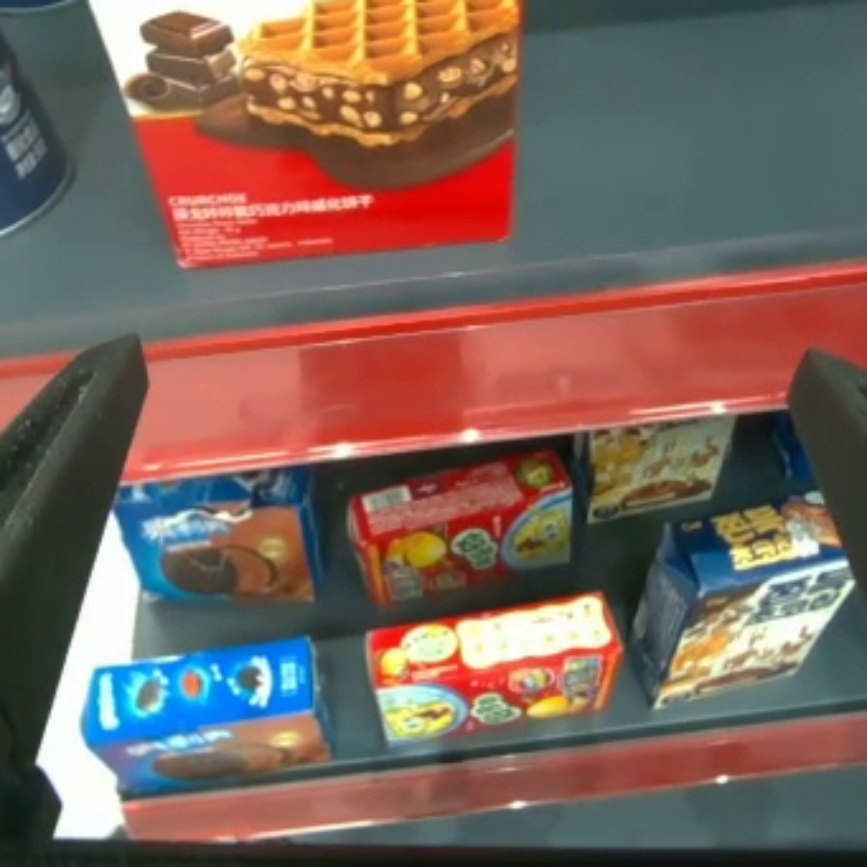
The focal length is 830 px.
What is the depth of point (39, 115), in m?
0.256
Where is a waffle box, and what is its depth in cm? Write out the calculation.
Pixel: (319, 64)
Opposite edges: (130, 109), (514, 109)
Apparent size = 514 - 130 = 384 px
Real size ≈ 9.3 cm
Depth = focal length * real size / apparent size = 830 * 9.3 / 384 = 20.1 cm
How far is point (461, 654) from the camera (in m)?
0.483
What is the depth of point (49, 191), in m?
0.262
